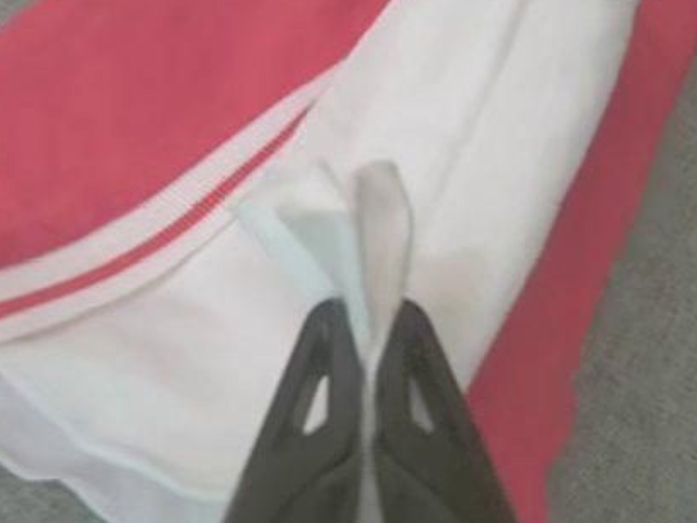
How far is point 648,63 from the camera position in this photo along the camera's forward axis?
19.5 centimetres

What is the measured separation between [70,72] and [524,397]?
0.388 feet

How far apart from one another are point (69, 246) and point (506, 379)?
0.296 feet

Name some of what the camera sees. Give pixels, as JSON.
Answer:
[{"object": "white cloth", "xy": [363, 247]}]

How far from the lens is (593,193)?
18.4cm

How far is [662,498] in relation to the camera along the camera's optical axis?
0.559 ft

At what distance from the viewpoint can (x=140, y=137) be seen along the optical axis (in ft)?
0.57

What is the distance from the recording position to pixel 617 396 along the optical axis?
0.577 ft

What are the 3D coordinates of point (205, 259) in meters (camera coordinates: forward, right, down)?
(0.152, -0.026, 0.000)

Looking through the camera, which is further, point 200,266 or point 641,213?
point 641,213

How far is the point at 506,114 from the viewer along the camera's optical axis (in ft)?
0.44

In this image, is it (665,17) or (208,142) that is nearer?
(208,142)

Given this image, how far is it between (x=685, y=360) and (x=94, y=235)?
0.13 meters

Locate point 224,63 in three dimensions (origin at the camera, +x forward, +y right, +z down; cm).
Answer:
(18.3, -2.7, -4.4)

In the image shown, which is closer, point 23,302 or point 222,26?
point 23,302

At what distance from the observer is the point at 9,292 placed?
0.15 metres

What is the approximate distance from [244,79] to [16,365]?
0.260 feet

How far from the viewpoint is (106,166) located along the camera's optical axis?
0.17m
